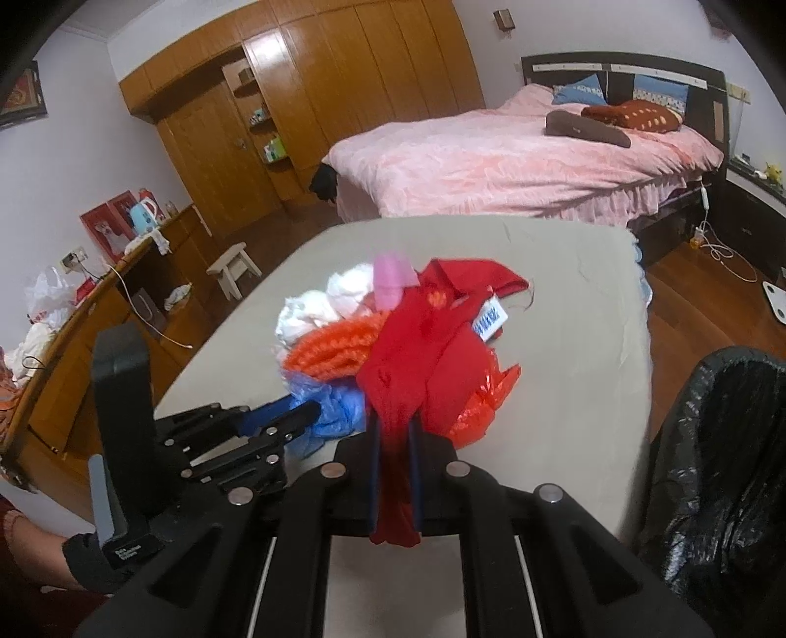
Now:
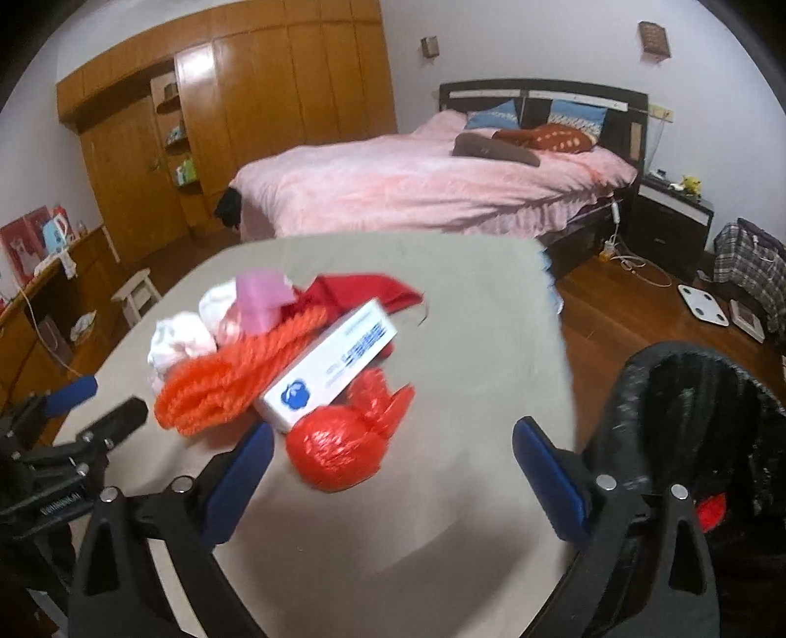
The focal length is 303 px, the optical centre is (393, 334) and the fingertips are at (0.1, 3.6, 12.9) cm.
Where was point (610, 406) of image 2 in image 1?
[680, 400]
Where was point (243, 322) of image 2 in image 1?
[375, 301]
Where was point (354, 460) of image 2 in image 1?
[468, 426]
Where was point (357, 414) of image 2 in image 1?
[473, 387]
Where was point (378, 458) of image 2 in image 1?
[486, 425]
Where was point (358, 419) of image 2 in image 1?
[474, 391]
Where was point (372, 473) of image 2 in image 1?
[479, 437]
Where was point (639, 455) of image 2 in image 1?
[694, 449]
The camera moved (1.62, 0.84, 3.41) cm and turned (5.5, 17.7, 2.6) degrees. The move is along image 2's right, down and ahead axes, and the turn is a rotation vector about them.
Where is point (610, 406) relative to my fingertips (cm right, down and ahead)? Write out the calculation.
In image 1: (680, 400)
Lens distortion: too large to triangulate
Depth: about 15.2 cm
Right of the camera: about 13.9 cm
Down from the camera: about 4.6 cm
Offset = (right, down, depth) - fingertips = (13.9, 4.6, 15.2) - (0.1, 3.6, 12.9) = (13.8, 1.0, 2.3) cm
Is that point where the fingertips would close? no
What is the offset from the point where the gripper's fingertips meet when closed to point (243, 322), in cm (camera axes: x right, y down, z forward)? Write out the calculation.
In image 1: (375, 301)
Lens distortion: too large to triangulate
Depth: about 17.4 cm
Right of the camera: about -9.4 cm
Down from the camera: about -0.8 cm
Offset = (right, down, depth) - fingertips = (-9.4, -0.8, 17.4) - (0.1, 3.6, 12.9) = (-9.5, -4.4, 4.5) cm
Is that point where the fingertips would close? no
